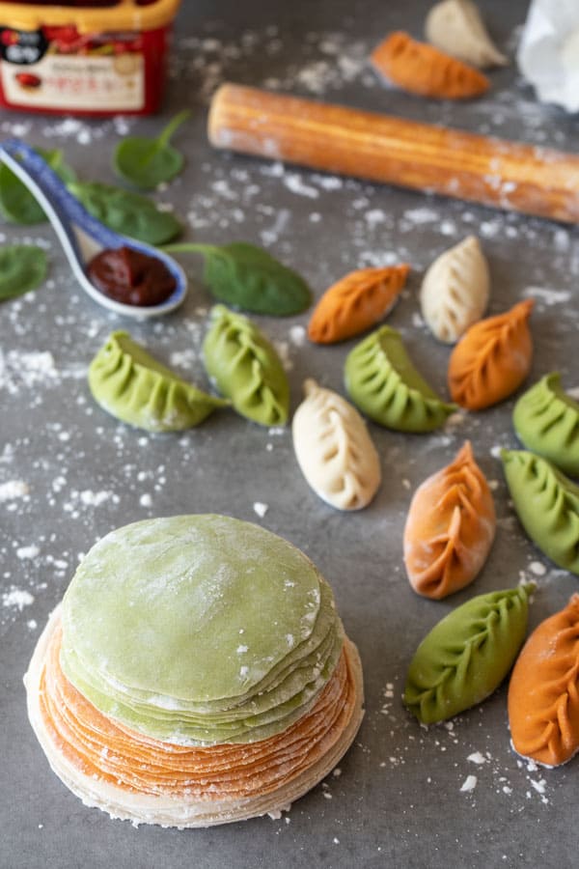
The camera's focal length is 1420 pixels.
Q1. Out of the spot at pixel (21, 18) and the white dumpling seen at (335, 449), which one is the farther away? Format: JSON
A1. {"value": "spot at pixel (21, 18)"}

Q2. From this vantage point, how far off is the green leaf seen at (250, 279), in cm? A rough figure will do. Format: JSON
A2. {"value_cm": 64}

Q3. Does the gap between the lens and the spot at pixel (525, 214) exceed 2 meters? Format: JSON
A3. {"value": false}

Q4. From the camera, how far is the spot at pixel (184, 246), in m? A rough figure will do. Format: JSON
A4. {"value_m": 0.66}

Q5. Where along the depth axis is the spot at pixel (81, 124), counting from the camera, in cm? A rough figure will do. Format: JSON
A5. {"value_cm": 73}

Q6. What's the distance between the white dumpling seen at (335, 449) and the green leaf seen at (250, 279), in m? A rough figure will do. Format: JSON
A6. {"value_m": 0.11}

